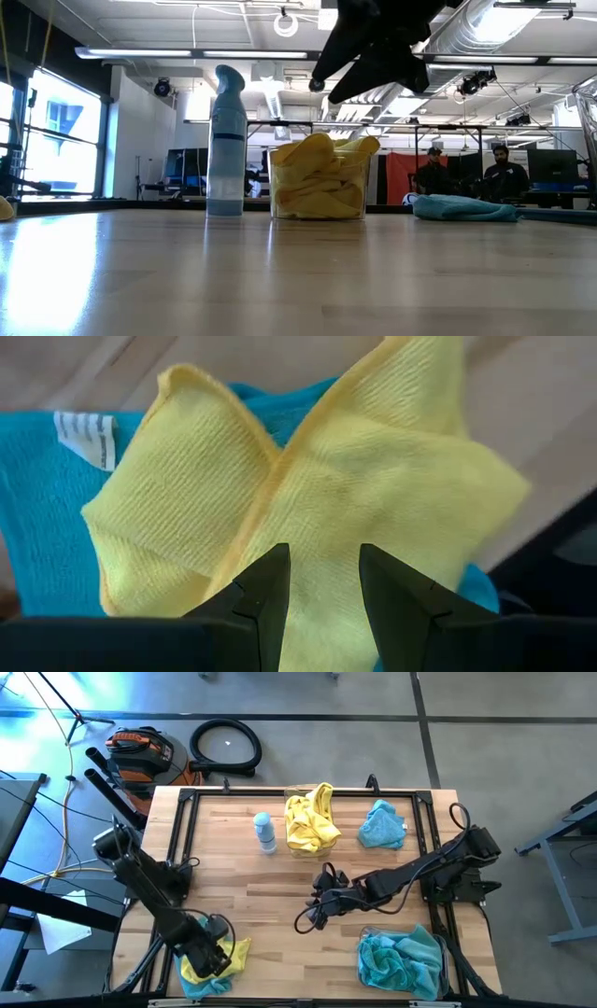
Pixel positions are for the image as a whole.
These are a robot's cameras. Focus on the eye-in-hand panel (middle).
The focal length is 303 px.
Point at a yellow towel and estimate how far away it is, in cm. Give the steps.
Pixel: (308, 476)
Edge pixels: (92, 543), (529, 483)
Apparent span = √((529 − 92)² + (543 − 483)²) = 441 px
Actual span ≈ 18.5 cm
Distance = focal length × actual span / apparent span = 303 × 18.5 / 441 = 12.7 cm
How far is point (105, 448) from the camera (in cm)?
12.6
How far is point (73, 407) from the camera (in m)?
0.125
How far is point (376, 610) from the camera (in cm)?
8.8
